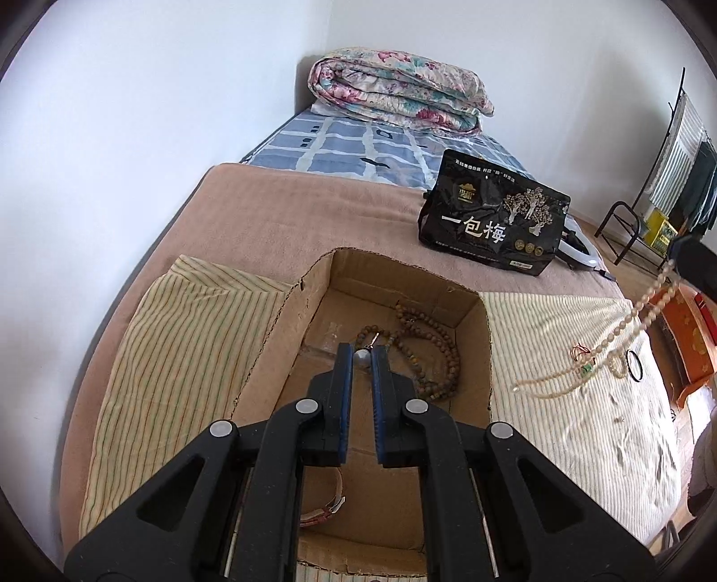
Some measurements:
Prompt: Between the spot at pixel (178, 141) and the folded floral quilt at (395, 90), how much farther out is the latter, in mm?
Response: 544 mm

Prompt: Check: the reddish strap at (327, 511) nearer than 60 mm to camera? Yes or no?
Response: No

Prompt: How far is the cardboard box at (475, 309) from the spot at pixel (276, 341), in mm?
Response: 194 mm

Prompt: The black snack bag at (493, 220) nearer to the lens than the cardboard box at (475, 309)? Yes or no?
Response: No

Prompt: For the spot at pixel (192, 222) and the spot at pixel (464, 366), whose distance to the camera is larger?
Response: The spot at pixel (192, 222)

